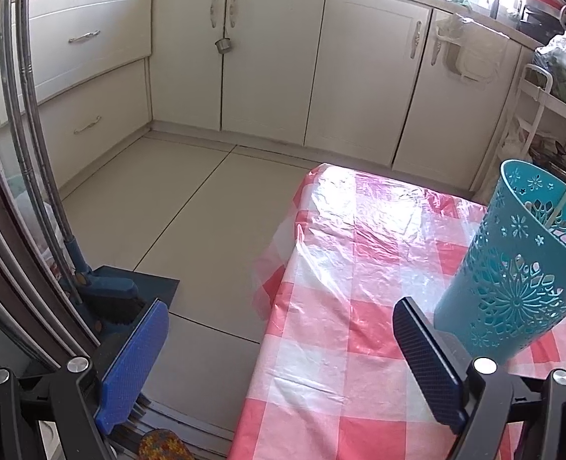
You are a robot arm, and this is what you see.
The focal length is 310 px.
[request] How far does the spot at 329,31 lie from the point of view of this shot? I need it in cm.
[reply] Approximately 91.2 centimeters
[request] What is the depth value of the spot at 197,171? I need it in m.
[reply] Approximately 1.172 meters
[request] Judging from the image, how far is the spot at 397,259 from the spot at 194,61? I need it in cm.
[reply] Approximately 115.2 centimeters
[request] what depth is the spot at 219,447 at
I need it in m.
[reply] Approximately 0.505 meters
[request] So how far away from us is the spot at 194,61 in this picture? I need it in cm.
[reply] Approximately 108.7 centimeters
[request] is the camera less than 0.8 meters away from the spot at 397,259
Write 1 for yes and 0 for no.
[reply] 1
